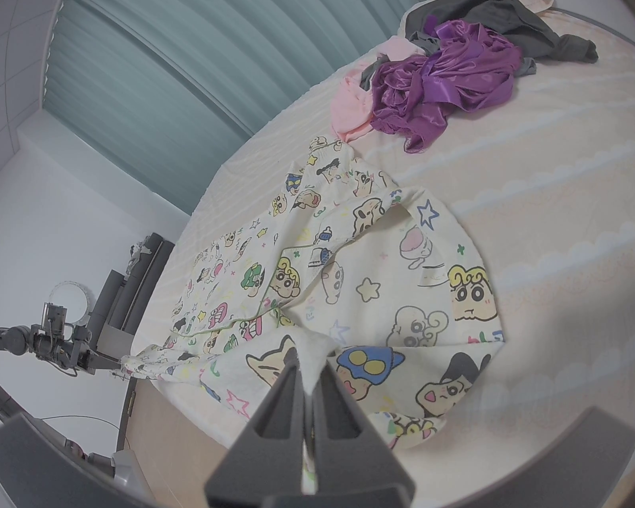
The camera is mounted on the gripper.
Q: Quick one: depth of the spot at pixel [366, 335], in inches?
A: ~6.5 in
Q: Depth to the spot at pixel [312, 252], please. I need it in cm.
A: ~23.8 cm
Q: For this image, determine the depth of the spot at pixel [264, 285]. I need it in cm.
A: ~25.7 cm
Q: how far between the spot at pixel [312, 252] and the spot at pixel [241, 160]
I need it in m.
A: ~0.938 m
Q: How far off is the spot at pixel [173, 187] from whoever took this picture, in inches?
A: ~76.8 in
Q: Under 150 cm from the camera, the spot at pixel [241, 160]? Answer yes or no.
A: Yes
